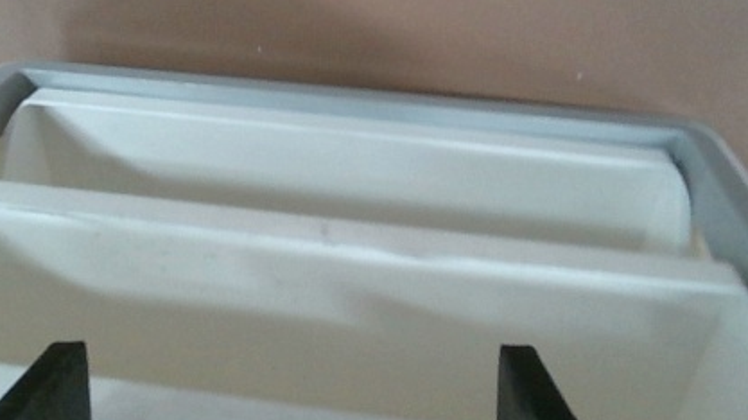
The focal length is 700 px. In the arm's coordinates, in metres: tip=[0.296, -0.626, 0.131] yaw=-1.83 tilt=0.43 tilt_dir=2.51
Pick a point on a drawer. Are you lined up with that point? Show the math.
Drawer: pixel (316, 284)
Where the gripper would land: (293, 383)
Offset right in the image ≈ -0.003 m
Offset up in the image ≈ -0.007 m (measured parallel to the ground, though from here the point appears above the landing spot)
Image right, in the arm's axes = (cos(yaw), sin(yaw)) = (cos(-1.83), sin(-1.83)) = (-0.256, -0.967)
Image up, in the arm's axes = (-sin(yaw), cos(yaw)) = (0.967, -0.256)
Move = offset right · image right + offset up · image up = -0.003 · (-0.256, -0.967) + (-0.007) · (0.967, -0.256) = (-0.006, 0.005) m
Target = tip + move = (0.296, -0.626) + (-0.006, 0.005) = (0.290, -0.621) m
Distance to move = √((-0.006)² + 0.005²) = 0.008 m
Lined up (within 0.02 m)? 0.008 < 0.02, so yes
